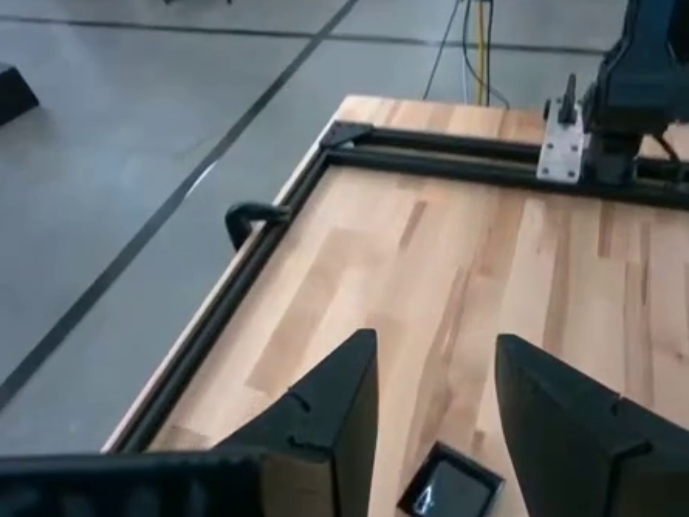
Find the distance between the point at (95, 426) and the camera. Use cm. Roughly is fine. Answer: The point at (95, 426) has a depth from the camera of 148 centimeters.
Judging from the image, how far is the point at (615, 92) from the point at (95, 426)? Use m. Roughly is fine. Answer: Measured point to point, the point at (615, 92) and the point at (95, 426) are 1.54 meters apart.
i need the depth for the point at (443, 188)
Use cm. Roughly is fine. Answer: From the lens, the point at (443, 188) is about 64 centimeters away.
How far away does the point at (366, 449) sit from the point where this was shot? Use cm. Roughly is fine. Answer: The point at (366, 449) is at a depth of 9 centimeters.
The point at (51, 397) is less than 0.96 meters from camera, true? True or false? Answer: False
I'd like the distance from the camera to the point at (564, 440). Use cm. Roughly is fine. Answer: The z-distance from the camera to the point at (564, 440) is 7 centimeters.
